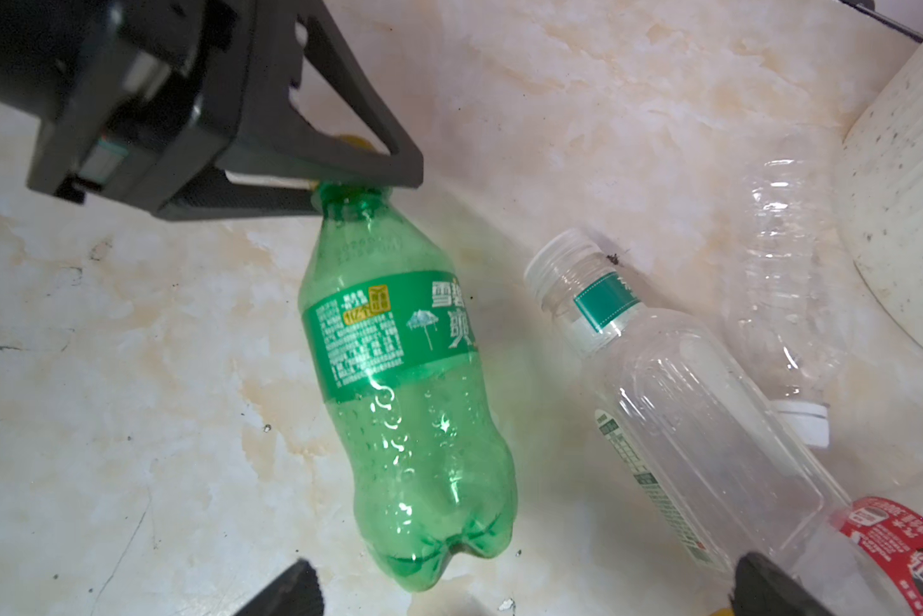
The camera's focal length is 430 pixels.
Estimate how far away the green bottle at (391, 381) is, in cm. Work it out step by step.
Real size ≈ 5.4 cm
Edge pixels: (322, 401), (479, 357)
Size in pixels = √((479 - 322)² + (401 - 357)²) = 163 px
Distance = focal length · real size / size in pixels = 430 · 5.4 / 163 = 14.2 cm
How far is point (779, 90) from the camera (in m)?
0.305
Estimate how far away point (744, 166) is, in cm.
28.3
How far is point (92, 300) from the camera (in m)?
0.233
